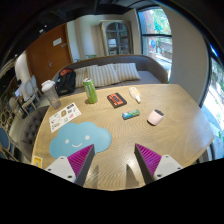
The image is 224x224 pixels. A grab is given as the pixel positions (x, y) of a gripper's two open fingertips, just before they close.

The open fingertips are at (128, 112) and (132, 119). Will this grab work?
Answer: Yes

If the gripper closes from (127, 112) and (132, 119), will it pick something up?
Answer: Yes

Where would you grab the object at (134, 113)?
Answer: [[131, 110], [137, 119]]

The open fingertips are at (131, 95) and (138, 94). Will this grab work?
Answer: No

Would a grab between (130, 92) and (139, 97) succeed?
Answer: No

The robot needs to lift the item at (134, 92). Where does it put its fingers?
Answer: [[129, 96], [141, 94]]

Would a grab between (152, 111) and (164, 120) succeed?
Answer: Yes

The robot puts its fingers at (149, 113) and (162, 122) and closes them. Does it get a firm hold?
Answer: Yes

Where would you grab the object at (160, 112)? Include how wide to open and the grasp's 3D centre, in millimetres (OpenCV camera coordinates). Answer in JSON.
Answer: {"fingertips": [[148, 115], [162, 121]], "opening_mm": 81, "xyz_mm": [210, 33, 388]}

